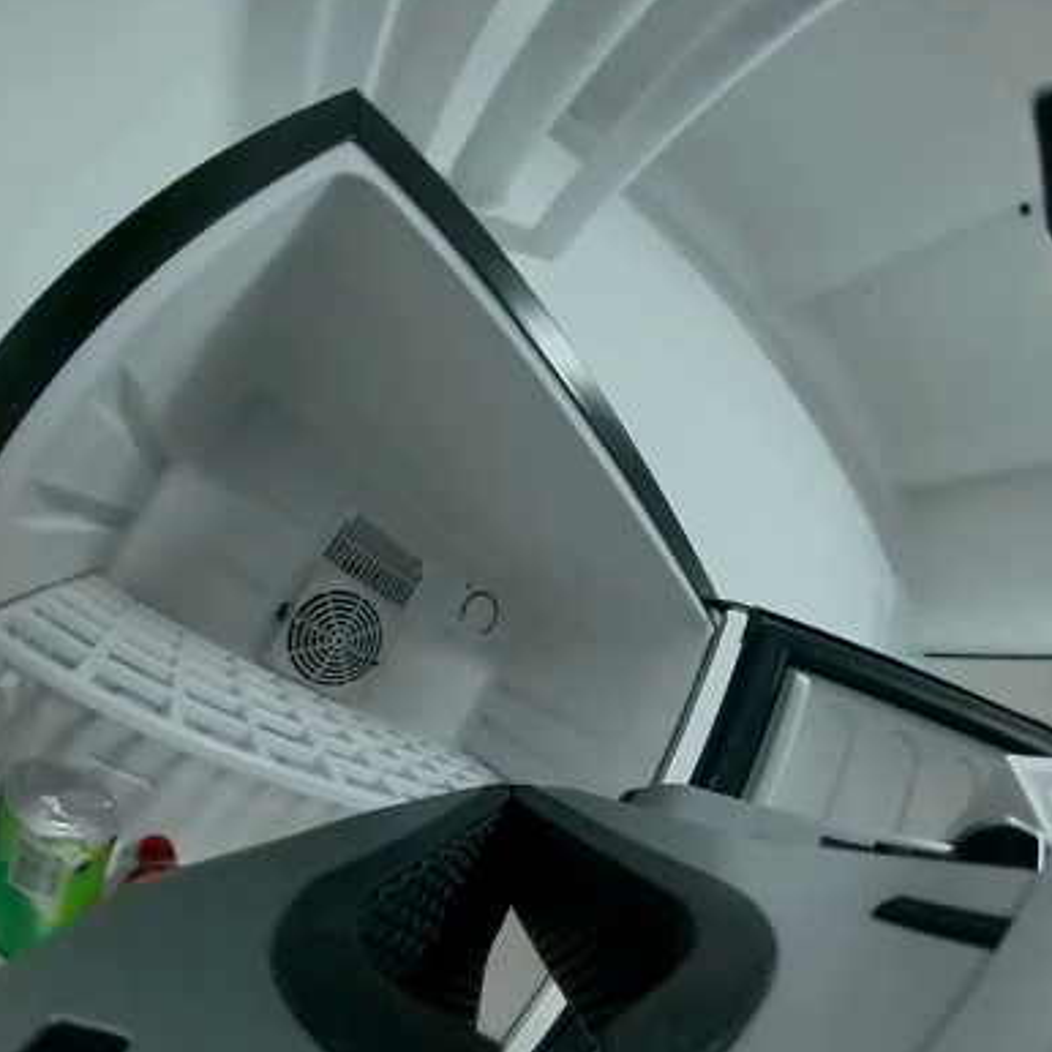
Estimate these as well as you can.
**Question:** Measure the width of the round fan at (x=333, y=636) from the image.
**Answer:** ~0.080 m

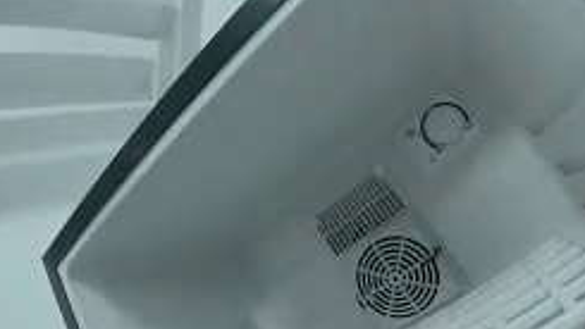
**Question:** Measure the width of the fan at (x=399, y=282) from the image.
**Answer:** ~0.085 m

